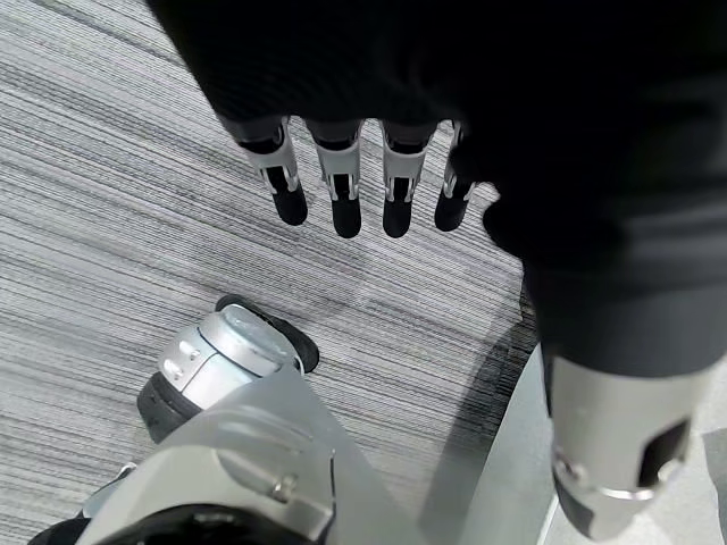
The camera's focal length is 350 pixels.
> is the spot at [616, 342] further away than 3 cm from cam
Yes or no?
Yes
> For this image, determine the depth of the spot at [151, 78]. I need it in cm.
47.6 cm
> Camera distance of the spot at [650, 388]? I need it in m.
0.066 m
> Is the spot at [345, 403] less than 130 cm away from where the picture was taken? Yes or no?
Yes
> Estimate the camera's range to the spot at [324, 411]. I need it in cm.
22.6 cm
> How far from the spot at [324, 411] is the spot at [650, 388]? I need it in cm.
18.8 cm
